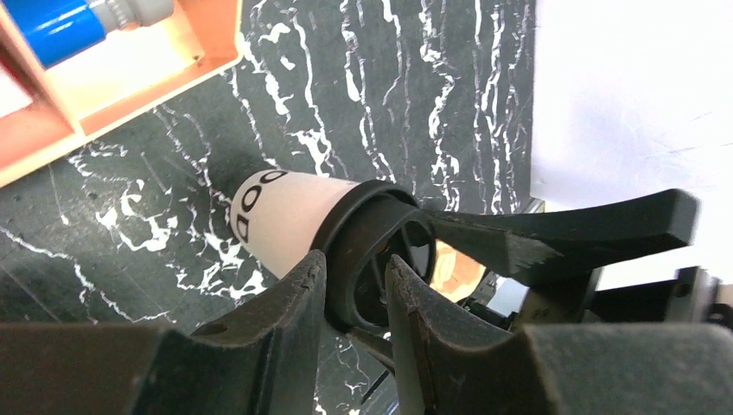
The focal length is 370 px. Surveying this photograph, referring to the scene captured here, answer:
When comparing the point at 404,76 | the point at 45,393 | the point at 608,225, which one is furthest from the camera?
the point at 404,76

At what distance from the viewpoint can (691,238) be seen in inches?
5.14

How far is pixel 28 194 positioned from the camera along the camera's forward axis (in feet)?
0.583

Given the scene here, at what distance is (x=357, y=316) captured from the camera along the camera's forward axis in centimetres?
18.1

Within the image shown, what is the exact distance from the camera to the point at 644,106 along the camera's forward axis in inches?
20.16

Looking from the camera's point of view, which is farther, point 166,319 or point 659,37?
point 659,37

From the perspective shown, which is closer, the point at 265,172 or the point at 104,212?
the point at 104,212

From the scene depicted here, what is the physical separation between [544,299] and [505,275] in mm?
25

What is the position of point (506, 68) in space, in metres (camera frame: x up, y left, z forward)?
(0.183, -0.188, 0.477)

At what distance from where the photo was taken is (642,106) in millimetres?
513

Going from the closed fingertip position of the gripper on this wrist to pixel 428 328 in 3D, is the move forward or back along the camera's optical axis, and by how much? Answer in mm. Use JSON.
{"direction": "back", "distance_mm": 77}

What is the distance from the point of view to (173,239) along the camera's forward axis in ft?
0.767

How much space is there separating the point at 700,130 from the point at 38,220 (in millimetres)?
689

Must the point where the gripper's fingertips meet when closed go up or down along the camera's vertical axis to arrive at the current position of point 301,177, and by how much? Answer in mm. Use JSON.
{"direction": "up", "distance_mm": 37}

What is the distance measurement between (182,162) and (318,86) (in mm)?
114

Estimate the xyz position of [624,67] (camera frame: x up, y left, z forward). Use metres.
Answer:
(0.195, -0.360, 0.502)

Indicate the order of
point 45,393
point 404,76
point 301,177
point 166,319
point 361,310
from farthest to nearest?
1. point 404,76
2. point 166,319
3. point 301,177
4. point 361,310
5. point 45,393

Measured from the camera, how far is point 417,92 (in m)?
0.364

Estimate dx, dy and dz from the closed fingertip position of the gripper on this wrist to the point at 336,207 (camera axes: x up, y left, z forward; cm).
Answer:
(2.0, 0.9, 2.9)

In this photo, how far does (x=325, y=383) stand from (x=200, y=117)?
11.55 inches

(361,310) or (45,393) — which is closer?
(45,393)

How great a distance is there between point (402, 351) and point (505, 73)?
476 millimetres

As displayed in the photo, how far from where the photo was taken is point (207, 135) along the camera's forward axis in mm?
231

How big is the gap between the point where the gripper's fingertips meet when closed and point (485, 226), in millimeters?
76

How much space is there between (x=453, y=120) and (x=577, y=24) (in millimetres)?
265

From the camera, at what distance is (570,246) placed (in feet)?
0.535

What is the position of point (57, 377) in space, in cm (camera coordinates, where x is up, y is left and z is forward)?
(-1.4, 2.5, 3.0)
